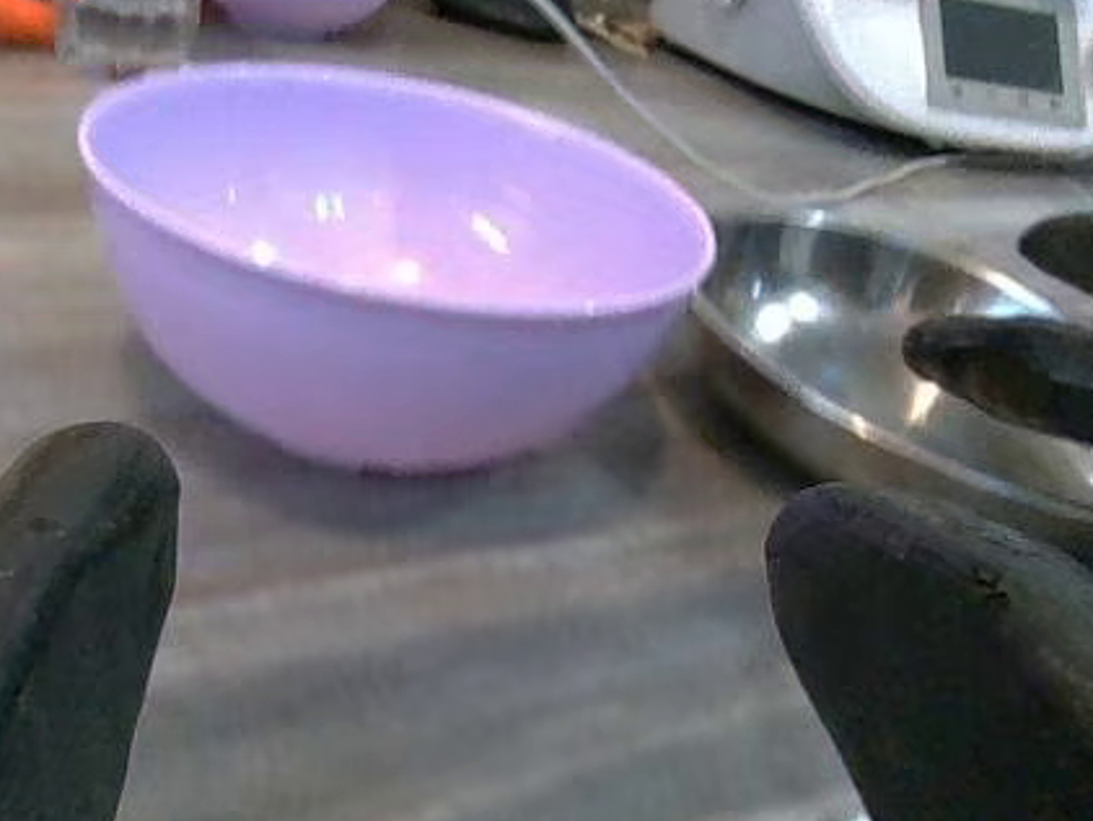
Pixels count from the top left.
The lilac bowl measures 11.9 cm across.
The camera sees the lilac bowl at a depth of 29.8 cm.
